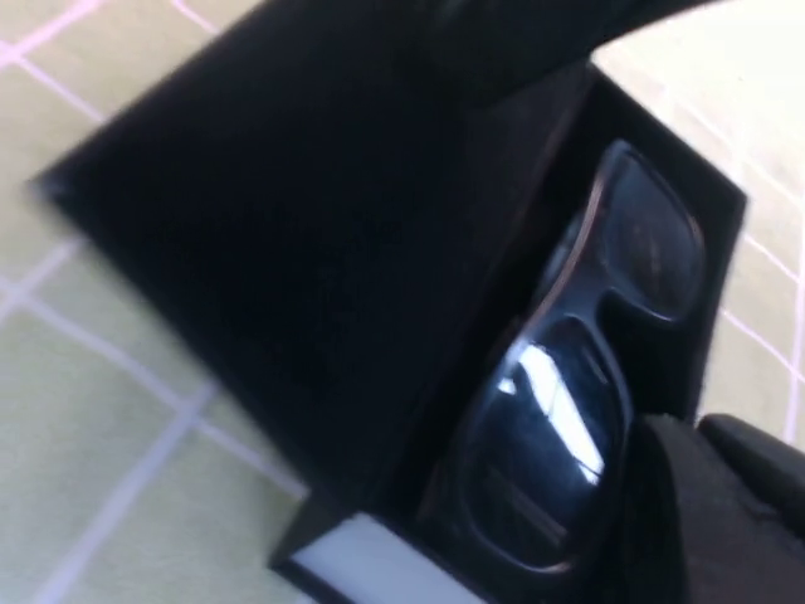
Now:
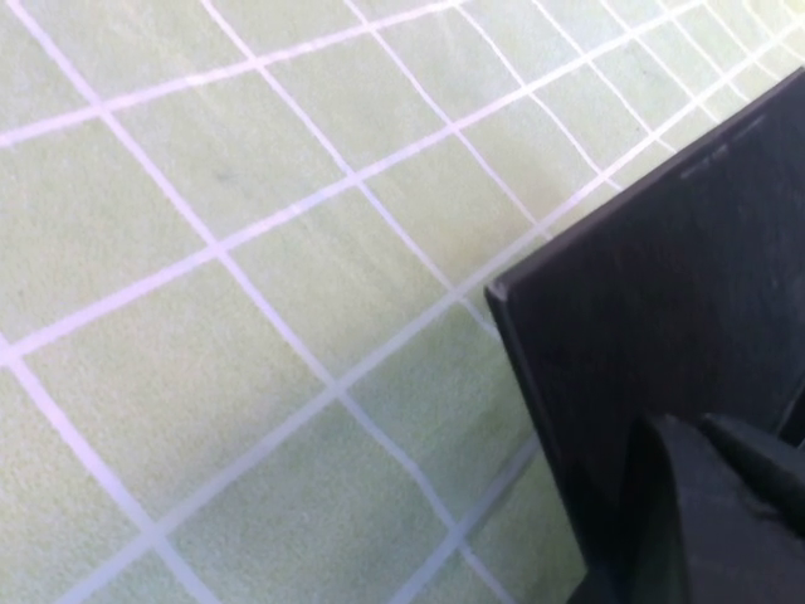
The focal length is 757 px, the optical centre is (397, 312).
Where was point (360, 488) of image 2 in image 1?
[58, 393]
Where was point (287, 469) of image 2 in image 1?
out of view
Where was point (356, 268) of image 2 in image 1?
[29, 156]
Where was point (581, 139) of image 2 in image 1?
out of view
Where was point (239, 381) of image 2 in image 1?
out of view
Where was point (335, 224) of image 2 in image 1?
out of view
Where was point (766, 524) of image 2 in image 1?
on the gripper
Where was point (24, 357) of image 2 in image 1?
out of view
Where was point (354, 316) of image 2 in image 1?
[31, 211]
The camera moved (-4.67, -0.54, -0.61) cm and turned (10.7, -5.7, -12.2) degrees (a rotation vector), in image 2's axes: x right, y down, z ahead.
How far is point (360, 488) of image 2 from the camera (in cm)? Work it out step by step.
In image 1: (58, 393)
Lens distortion: small
With the camera's turn undone = (58, 393) rotated by (-10.7, 5.7, 12.2) degrees = (112, 467)
Disparity in x = 112 − 360 = -248 px
Pixels from centre = 112 − 397 = -285 px
Depth = (focal length × move right − pixels from centre × move ahead) / disparity = (757 × (-4.67) − (-285) × (-0.61)) / (-248) = (-3535.19 − 173.85) / (-248) = -3709.04 / (-248) = 15.0 cm
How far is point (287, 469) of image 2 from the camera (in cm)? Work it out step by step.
In image 1: out of view, so can't triangulate
Estimated depth ≈ 14.7 cm
